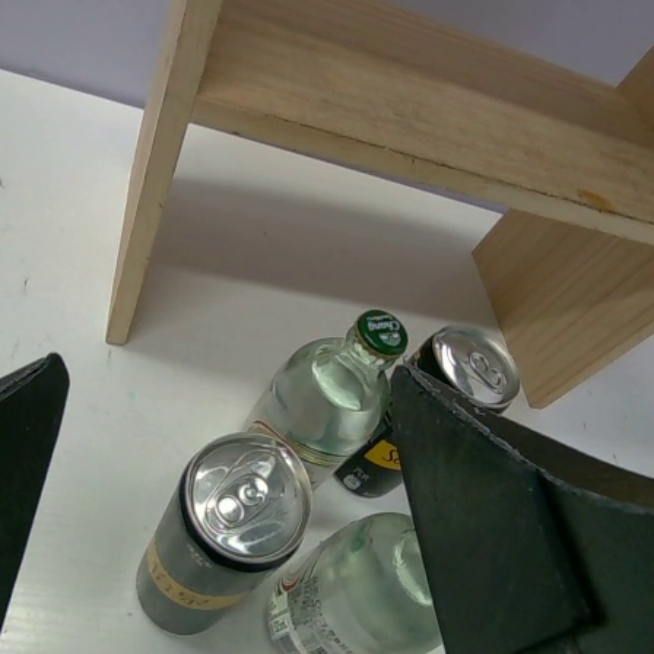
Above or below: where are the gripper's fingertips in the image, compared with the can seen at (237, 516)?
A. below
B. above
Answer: B.
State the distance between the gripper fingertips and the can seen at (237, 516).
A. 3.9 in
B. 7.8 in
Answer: A.
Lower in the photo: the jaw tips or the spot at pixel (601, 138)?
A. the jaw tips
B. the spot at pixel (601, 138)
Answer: A.
